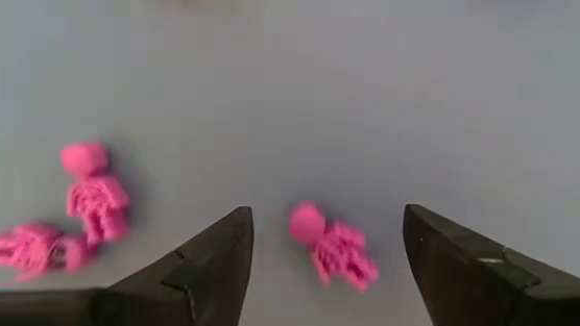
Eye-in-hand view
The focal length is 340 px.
**Question:** Sideways move to line up with the pink skeleton trinket near x=331, y=247, please. Report lengths in centimeters.
**Answer:** Something like 0.1 centimeters right.

